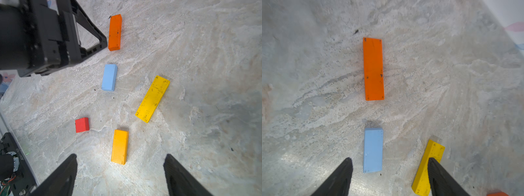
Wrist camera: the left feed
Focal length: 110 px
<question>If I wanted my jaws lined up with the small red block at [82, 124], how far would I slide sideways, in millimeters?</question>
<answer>Left by 96 millimeters.</answer>
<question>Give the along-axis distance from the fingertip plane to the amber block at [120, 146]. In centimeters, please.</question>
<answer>Around 9.8 centimeters.</answer>
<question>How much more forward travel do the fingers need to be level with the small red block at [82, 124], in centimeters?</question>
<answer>Around 14.8 centimeters.</answer>
